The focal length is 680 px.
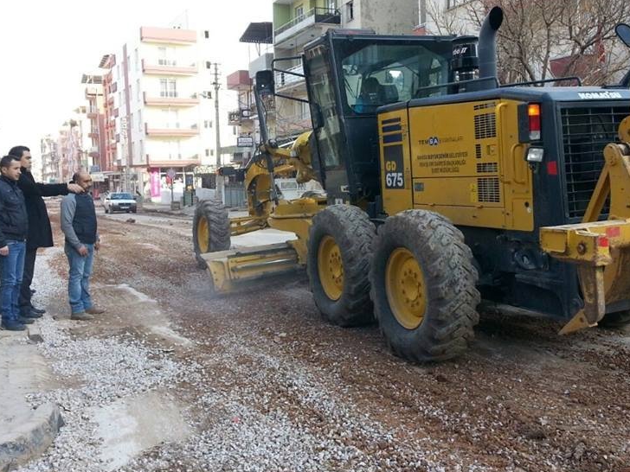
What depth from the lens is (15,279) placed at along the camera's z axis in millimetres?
7031

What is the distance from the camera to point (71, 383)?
5384mm

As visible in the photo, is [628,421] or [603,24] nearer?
[628,421]

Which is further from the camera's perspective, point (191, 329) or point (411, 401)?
point (191, 329)

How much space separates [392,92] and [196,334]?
319cm

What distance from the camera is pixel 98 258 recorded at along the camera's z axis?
13748mm

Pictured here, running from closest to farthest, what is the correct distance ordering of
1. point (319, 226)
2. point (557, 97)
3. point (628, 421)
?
point (628, 421) → point (557, 97) → point (319, 226)

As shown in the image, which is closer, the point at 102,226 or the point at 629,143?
the point at 629,143

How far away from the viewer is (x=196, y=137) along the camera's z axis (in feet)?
241

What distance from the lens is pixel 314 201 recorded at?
8.56 m

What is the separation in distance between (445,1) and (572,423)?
23701 millimetres

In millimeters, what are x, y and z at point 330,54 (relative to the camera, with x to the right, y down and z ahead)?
(157, -1865, 6986)

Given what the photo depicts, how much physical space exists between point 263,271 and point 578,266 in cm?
494

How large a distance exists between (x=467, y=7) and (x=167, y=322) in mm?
13707

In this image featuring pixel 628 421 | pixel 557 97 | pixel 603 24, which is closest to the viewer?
pixel 628 421

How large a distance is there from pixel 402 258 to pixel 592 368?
1.69m

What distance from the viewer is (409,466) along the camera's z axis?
12.0ft

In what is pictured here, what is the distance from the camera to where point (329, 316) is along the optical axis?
22.4 ft

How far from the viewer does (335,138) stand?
739 cm

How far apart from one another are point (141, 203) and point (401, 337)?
54.8 m

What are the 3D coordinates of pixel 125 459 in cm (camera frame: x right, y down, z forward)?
(-108, 128, 398)

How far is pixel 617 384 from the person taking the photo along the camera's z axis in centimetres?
476

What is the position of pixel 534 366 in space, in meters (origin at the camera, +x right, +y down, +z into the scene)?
(1.71, 1.02, 5.27)
